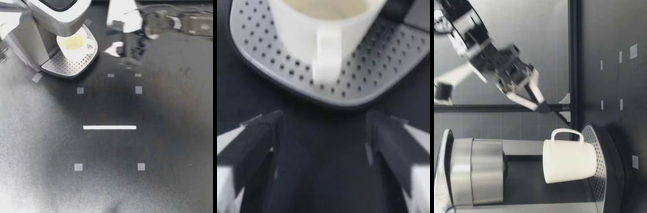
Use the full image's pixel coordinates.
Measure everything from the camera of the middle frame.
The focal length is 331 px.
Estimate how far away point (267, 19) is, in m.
0.27
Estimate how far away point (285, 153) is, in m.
0.28
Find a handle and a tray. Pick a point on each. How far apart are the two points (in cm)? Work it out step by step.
Handle: at (326, 56), depth ≈ 19.5 cm
Tray: at (376, 69), depth ≈ 27.2 cm
Gap across the image ≈ 4.2 cm
Depth gap = 27.2 − 19.5 = 7.7 cm
Distance = √(gap across the image² + depth gap²) = √(4.2² + 7.7²) = 8.8 cm
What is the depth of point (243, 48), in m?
0.27
